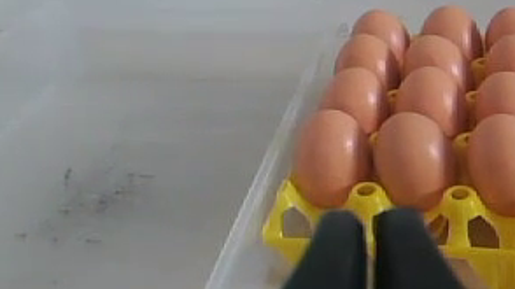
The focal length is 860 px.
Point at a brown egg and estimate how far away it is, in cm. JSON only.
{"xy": [508, 158], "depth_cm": 41.1}
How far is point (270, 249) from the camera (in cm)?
46.0
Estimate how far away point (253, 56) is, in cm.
71.2
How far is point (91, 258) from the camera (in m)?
0.475
